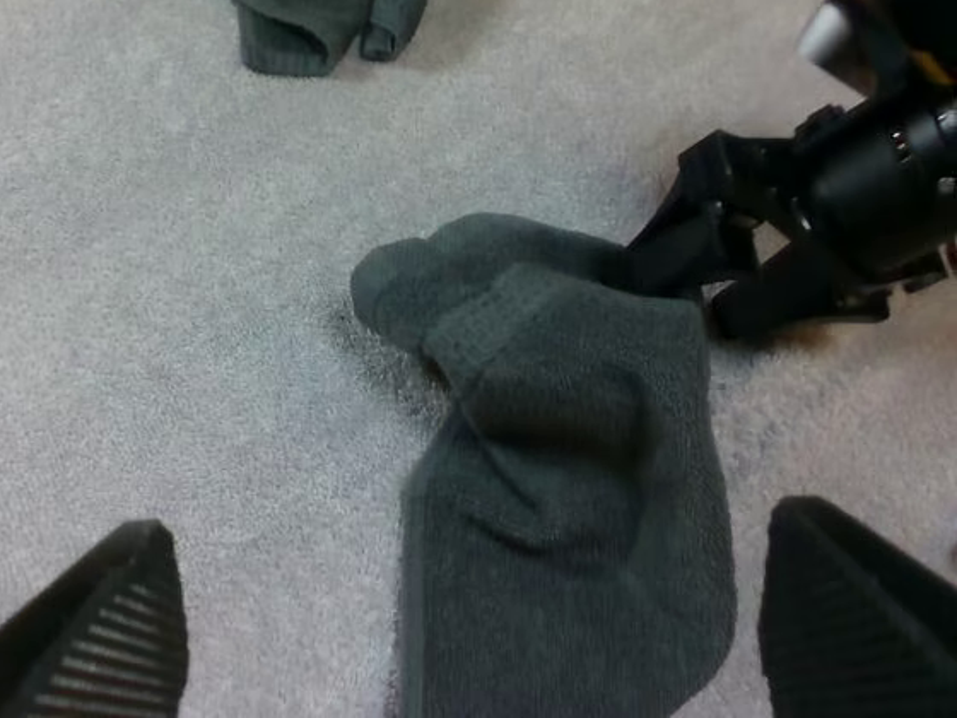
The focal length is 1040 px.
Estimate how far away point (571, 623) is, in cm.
40.4
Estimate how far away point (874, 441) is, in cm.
47.4
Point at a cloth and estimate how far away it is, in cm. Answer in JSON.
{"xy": [568, 554], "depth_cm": 41.5}
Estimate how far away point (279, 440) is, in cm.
42.8
